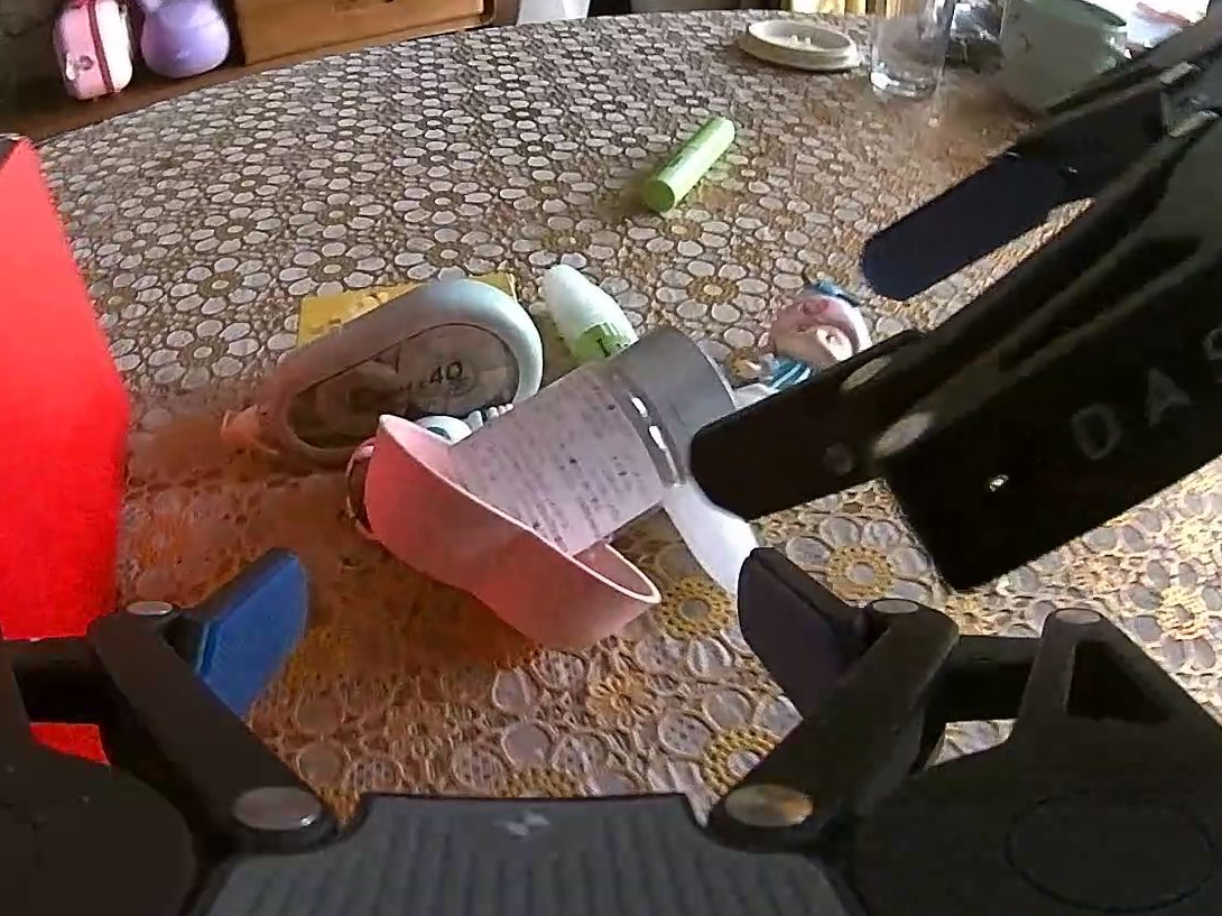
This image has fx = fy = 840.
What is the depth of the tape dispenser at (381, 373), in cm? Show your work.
True size ≈ 8.7 cm
Opposite edges: (254, 420), (532, 319)
Apparent size = √((532 - 254)² + (420 - 319)²) = 296 px
Distance = focal length · true size / apparent size = 840 · 8.7 / 296 = 24.7 cm
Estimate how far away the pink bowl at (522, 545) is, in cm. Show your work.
True size ≈ 6.7 cm
Opposite edges: (369, 466), (624, 627)
Apparent size = √((624 - 369)² + (627 - 466)²) = 302 px
Distance = focal length · true size / apparent size = 840 · 6.7 / 302 = 18.6 cm
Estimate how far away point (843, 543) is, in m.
0.22
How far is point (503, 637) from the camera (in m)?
0.20
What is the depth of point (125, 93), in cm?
145.0
